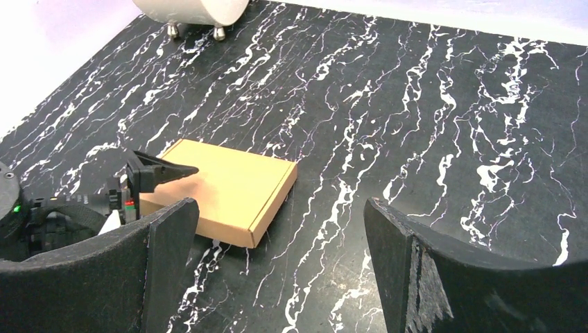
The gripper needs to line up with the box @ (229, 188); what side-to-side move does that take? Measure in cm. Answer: 7.4 cm to the left to line up with the box @ (229, 188).
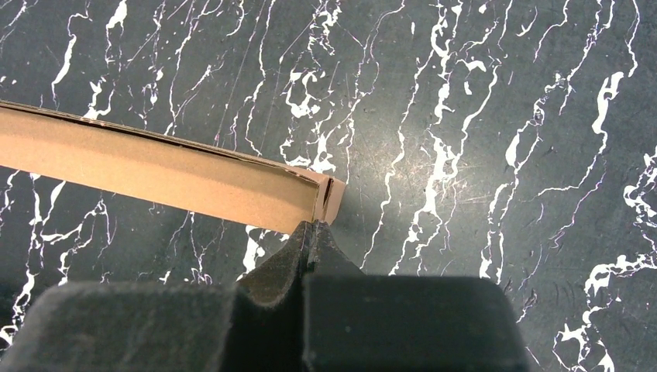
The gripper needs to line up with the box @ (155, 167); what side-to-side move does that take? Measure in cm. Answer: 7.6 cm to the left to line up with the box @ (155, 167).
